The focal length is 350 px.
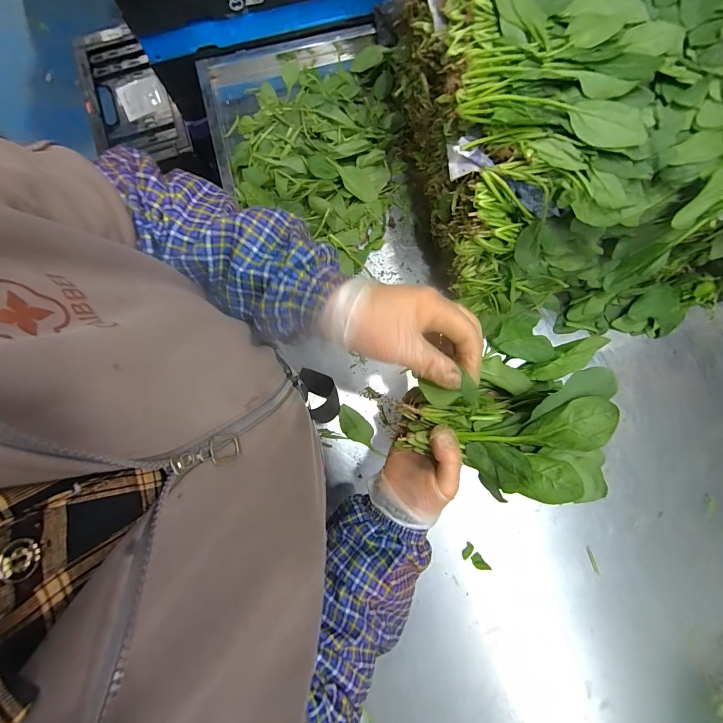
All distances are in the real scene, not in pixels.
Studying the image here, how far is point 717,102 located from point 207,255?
509mm

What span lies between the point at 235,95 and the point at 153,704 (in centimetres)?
80.8

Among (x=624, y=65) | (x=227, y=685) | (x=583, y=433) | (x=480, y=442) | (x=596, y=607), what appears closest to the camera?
(x=227, y=685)

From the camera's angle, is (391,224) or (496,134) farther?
(391,224)

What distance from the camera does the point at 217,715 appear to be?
171 mm

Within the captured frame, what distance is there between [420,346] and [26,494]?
222 millimetres

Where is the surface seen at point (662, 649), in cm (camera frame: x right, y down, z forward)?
(42.5, 40.6, 49.1)

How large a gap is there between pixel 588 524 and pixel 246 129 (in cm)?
82.7

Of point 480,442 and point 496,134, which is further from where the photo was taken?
point 496,134

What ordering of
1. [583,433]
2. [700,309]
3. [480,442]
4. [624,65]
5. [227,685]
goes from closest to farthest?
[227,685], [583,433], [480,442], [624,65], [700,309]

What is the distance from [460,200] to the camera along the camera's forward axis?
16.56 inches

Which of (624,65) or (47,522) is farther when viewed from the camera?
(624,65)

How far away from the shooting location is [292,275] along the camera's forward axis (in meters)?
0.26

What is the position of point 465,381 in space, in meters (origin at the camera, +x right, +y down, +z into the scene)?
(0.079, 0.015, 0.262)

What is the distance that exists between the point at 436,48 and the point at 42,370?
535mm

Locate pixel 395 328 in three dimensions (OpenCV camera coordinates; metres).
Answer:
(0.024, -0.023, 0.249)

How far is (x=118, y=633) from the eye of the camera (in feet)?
0.42

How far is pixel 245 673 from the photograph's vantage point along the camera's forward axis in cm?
18.6

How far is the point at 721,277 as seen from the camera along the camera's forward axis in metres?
0.53

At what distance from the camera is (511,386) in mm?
305

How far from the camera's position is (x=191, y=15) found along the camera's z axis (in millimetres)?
537

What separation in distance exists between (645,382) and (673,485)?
160mm

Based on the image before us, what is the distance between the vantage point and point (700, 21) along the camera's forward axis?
363mm
